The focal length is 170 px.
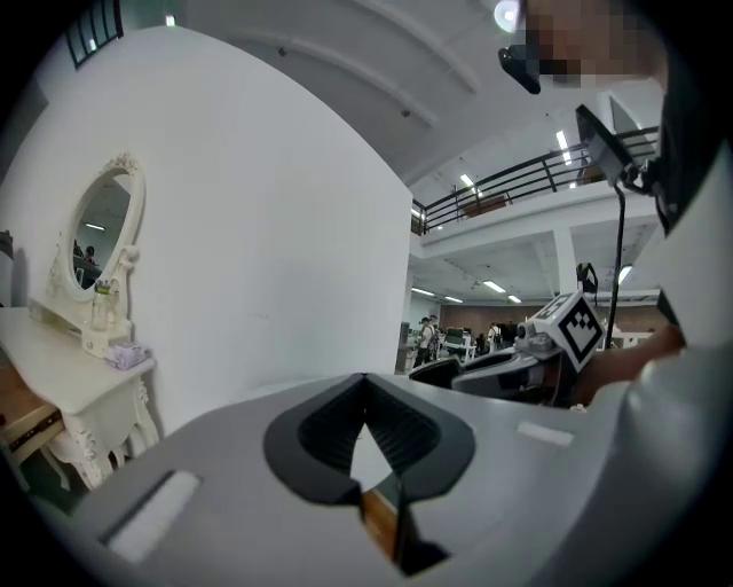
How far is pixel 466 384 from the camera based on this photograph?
15.8 cm

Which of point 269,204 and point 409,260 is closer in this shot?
point 269,204

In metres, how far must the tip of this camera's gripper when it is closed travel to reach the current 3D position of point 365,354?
0.853

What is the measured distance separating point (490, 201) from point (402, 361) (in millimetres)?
3936

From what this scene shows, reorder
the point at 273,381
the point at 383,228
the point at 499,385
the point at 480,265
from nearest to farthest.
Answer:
the point at 499,385, the point at 273,381, the point at 383,228, the point at 480,265

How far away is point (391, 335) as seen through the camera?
1.010m

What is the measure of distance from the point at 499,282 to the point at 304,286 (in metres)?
5.128

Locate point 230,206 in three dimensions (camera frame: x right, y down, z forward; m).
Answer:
(-0.589, -0.377, 0.595)

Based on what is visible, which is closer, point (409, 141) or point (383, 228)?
point (383, 228)

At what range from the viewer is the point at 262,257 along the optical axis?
0.673m

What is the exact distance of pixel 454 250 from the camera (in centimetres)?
268.3

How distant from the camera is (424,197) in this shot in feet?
18.463

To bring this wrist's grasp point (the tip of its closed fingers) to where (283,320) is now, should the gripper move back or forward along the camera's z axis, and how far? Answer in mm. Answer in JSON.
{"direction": "forward", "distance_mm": 599}

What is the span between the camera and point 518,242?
6.287 ft

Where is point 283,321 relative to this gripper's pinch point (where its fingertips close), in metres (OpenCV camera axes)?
(-0.368, 0.071, 0.599)

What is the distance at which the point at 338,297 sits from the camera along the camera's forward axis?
2.786ft

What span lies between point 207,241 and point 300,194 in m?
0.476

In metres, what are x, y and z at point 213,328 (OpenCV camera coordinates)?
(-0.613, 0.142, 0.557)

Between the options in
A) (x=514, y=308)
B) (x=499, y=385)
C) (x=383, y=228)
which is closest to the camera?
(x=499, y=385)

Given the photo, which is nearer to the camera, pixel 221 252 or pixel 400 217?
pixel 221 252

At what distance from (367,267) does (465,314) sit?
5592 mm

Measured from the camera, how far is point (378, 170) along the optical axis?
1.021m

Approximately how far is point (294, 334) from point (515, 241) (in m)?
2.830

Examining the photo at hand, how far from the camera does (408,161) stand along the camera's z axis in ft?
13.330

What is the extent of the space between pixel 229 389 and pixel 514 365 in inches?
35.78

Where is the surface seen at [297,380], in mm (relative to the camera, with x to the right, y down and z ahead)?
(-314, 397, 712)

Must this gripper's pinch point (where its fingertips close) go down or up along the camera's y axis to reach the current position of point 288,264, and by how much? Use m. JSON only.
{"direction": "up", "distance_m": 0.183}
